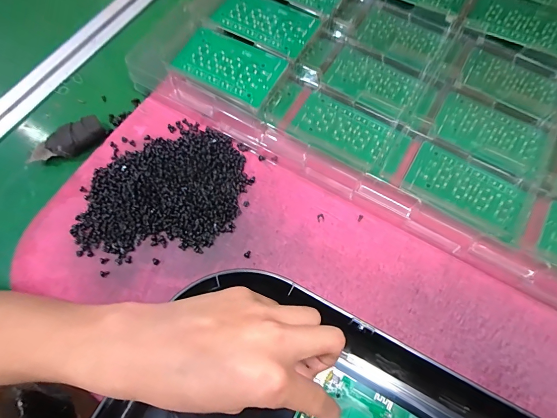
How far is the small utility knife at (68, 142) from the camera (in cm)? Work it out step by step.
Opposite edges: (27, 162), (103, 125)
Physical size across the view ~ 8.3 cm
Apparent size = sqrt((103 - 27)**2 + (162 - 125)**2) = 85 px
Focal length ~ 350 px
Depth = focal length * physical size / apparent size = 350 * 8.3 / 85 = 34.2 cm
